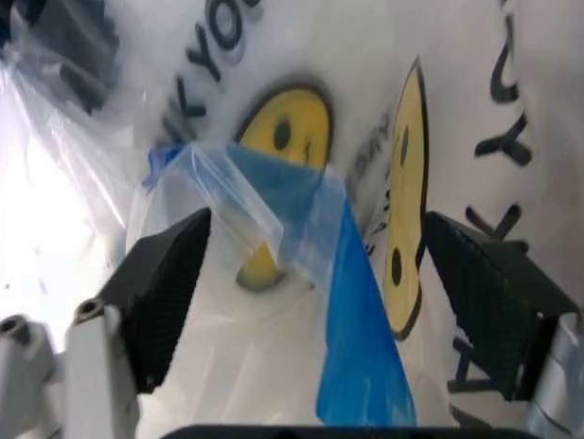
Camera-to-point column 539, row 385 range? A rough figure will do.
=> 79 millimetres
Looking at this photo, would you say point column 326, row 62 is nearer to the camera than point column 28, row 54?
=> No
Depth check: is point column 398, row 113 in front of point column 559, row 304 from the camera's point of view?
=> No
